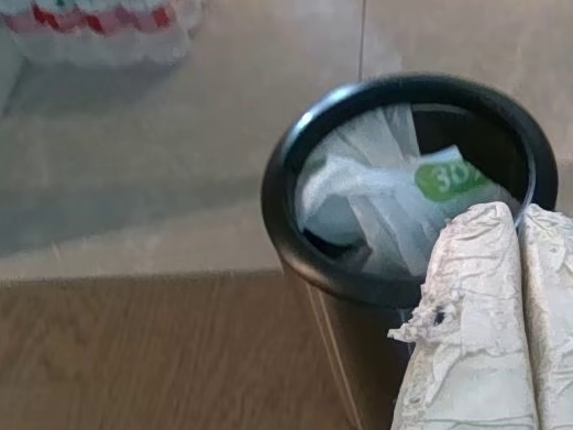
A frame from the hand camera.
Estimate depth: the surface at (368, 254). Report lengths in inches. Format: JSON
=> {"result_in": 20.1}
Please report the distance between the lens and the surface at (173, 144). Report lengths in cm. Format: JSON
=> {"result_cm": 105.7}
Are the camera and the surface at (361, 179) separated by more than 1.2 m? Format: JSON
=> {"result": false}
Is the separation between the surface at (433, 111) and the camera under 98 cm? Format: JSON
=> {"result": true}
